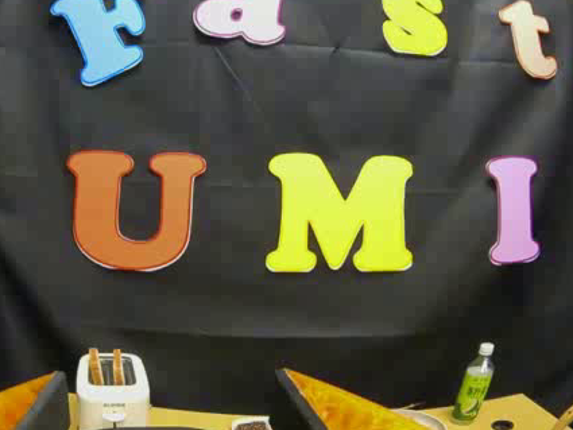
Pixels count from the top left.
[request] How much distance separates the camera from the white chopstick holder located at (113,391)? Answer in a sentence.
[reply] I'd estimate 0.595 meters.
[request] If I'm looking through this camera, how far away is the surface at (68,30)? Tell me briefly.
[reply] 0.926 meters.
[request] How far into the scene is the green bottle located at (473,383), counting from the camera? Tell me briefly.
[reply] 0.780 meters or so.
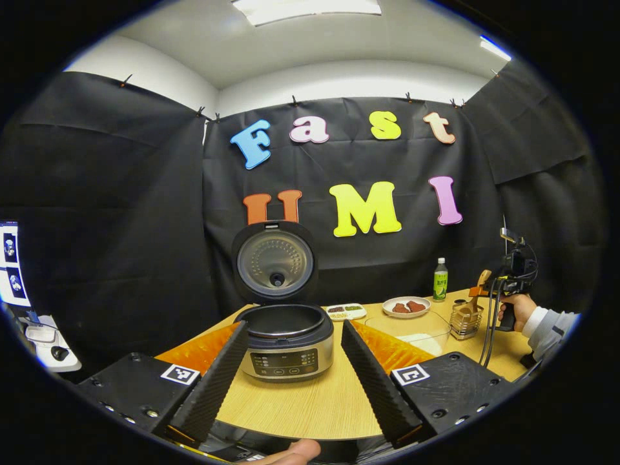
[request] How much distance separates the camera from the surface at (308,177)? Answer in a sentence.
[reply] I'd estimate 1.083 meters.
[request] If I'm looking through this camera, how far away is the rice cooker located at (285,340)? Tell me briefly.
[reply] 0.329 meters.
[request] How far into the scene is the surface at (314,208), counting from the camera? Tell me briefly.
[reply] 1.062 meters or so.
